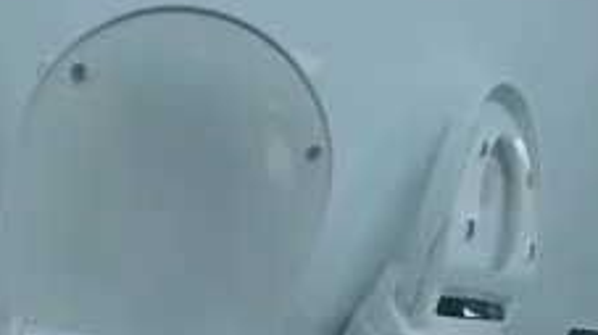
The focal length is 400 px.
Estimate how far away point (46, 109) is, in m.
0.352
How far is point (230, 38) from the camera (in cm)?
40.6
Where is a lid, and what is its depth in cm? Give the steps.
Pixel: (169, 185)
Edges: (14, 163), (326, 200)
Span in pixels = √((326 - 14)² + (200 - 163)²) = 314 px
Actual span ≈ 35.7 cm
Depth = focal length · actual span / span in pixels = 400 · 35.7 / 314 = 45.5 cm
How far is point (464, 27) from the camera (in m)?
0.848
